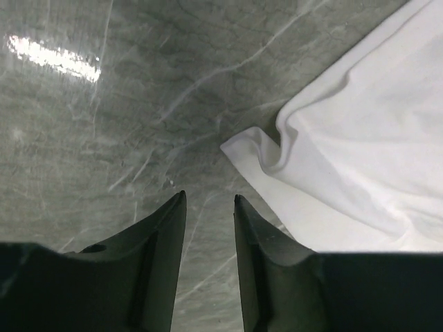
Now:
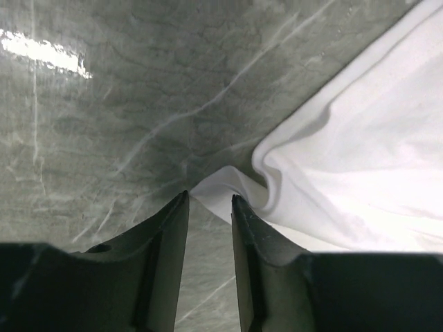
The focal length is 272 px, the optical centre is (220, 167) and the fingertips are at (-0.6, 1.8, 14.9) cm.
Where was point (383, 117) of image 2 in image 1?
[393, 87]
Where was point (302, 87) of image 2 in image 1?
[326, 54]
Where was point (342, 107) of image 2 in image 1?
[359, 75]
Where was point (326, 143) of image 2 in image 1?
[343, 107]
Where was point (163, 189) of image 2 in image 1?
[197, 142]
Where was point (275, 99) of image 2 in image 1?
[303, 63]
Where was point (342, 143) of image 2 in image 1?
[357, 108]
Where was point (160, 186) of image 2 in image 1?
[195, 139]
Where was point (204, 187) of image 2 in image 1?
[232, 143]
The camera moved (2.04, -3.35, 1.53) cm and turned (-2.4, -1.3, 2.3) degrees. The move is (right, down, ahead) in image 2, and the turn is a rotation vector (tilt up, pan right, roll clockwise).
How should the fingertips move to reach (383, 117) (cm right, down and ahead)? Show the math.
Match in image 1: (393, 87)
Lens distortion: small
Corrected for the turn = (393, 87) rotated by (2.4, 1.3, -2.3) degrees = (401, 66)
Parallax in y = 66 − 117 = -51 px
Pixels from centre = 66 − 167 = -101 px
Depth = (focal length × move down − pixels from centre × move ahead) ÷ parallax = (272 × (-3.35) − (-101) × 1.53) ÷ (-51) = (-911.2 − (-154.53)) ÷ (-51) = -756.67 ÷ (-51) = 14.8 cm
Right of the camera = (x − centre x) × depth ÷ focal length = (383 − 220) × 14.8 ÷ 272 = 8.9 cm
Down from the camera = (y − centre y) × depth ÷ focal length = (117 − 167) × 14.8 ÷ 272 = -2.7 cm
Offset = (right, down, depth) − fingertips = (8.9, -2.7, 14.8) − (-0.6, 1.8, 14.9) = (9.5, -4.5, -0.1) cm
Between the fingers? no
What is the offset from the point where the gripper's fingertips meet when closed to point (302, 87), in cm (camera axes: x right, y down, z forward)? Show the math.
Match in image 1: (326, 54)
Lens distortion: small
Corrected for the turn = (326, 54) rotated by (2.4, 1.3, -2.3) degrees = (330, 35)
Parallax in y = 35 − 87 = -52 px
Pixels from centre = 35 − 167 = -132 px
Depth = (focal length × move down − pixels from centre × move ahead) ÷ parallax = (272 × (-3.35) − (-132) × 1.53) ÷ (-52) = (-911.2 − (-201.96)) ÷ (-52) = -709.24 ÷ (-52) = 13.6 cm
Right of the camera = (x − centre x) × depth ÷ focal length = (302 − 220) × 13.6 ÷ 272 = 4.1 cm
Down from the camera = (y − centre y) × depth ÷ focal length = (87 − 167) × 13.6 ÷ 272 = -4.0 cm
Offset = (right, down, depth) − fingertips = (4.1, -4.0, 13.6) − (-0.6, 1.8, 14.9) = (4.7, -5.8, -1.3) cm
Between the fingers? no
